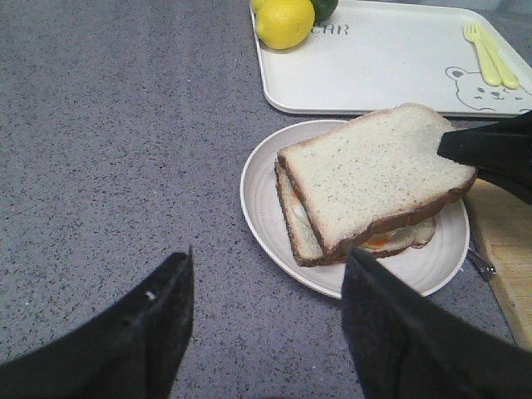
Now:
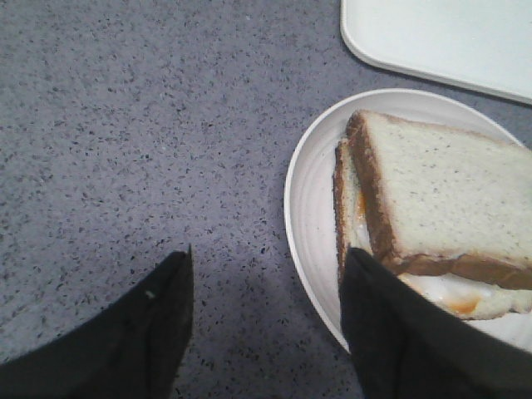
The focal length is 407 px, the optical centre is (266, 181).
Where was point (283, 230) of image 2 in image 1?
[247, 227]
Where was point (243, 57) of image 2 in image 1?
[200, 126]
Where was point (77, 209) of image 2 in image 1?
[103, 239]
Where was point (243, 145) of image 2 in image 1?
[210, 180]
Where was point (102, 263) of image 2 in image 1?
[126, 269]
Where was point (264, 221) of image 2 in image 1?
[233, 224]
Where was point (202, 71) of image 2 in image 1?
[173, 140]
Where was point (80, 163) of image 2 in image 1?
[99, 211]
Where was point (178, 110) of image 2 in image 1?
[160, 167]
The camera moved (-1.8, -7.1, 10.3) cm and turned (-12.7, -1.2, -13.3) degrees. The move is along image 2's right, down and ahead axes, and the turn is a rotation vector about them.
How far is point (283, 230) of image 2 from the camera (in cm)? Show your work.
In image 1: (247, 227)
Lens distortion: small
With the camera's turn undone = (247, 227) rotated by (12.7, 1.2, 13.3) degrees = (256, 133)
Parallax in y = 133 − 230 = -97 px
Pixels from centre = 133 − 181 = -48 px
Depth = (focal length × move down − pixels from centre × move ahead) ÷ parallax = (407 × (-7.1) − (-48) × 10.3) ÷ (-97) = (-2889.7 − (-494.4)) ÷ (-97) = -2395.3 ÷ (-97) = 24.7 cm
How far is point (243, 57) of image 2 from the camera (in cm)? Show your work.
In image 1: (200, 126)
Lens distortion: small
With the camera's turn undone = (200, 126) rotated by (12.7, 1.2, 13.3) degrees = (231, 17)
Parallax in y = 17 − 57 = -40 px
Pixels from centre = 17 − 181 = -164 px
Depth = (focal length × move down − pixels from centre × move ahead) ÷ parallax = (407 × (-7.1) − (-164) × 10.3) ÷ (-40) = (-2889.7 − (-1689.2)) ÷ (-40) = -1200.5 ÷ (-40) = 30.0 cm
